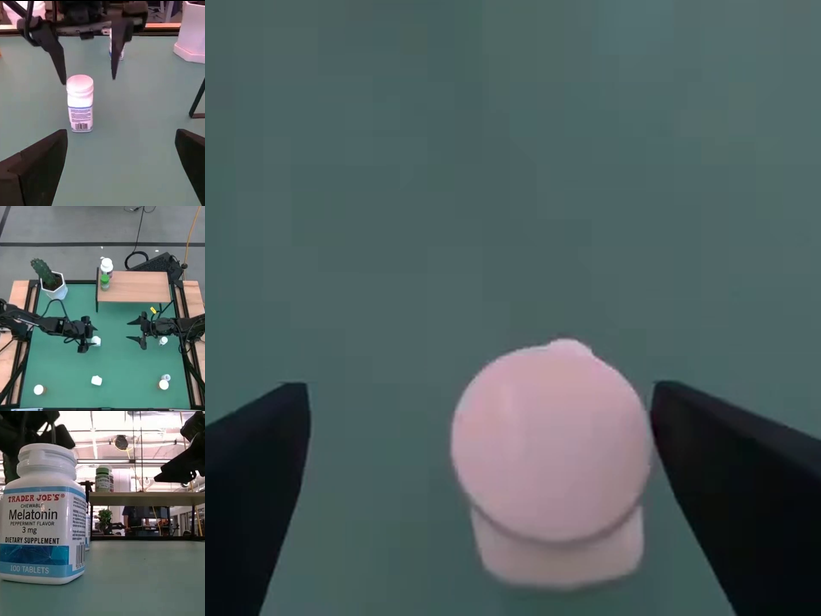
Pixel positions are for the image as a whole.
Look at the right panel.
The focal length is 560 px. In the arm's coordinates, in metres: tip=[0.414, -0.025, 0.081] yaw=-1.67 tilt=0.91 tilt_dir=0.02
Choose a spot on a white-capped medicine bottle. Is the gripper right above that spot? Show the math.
White-capped medicine bottle: at (552, 449)
Going straight down, the gripper lands at: (484, 413)
Offset right in the image ≈ 0.012 m
Offset up in the image ≈ -0.008 m
Image right, in the arm's axes = (cos(yaw), sin(yaw)) = (cos(-1.67), sin(-1.67)) = (-0.099, -0.995)
Image up, in the arm's axes = (-sin(yaw), cos(yaw)) = (0.995, -0.099)
Move = offset right × image right + offset up × image up = 0.012 × (-0.099, -0.995) + (-0.008) × (0.995, -0.099) = (-0.009, -0.011) m
Target = tip + move = (0.414, -0.025) + (-0.009, -0.011) = (0.405, -0.036) m
Length of the move = √((-0.009)² + (-0.011)²) = 0.014 m
Lined up (within 0.02 m)? 0.014 < 0.02, so yes
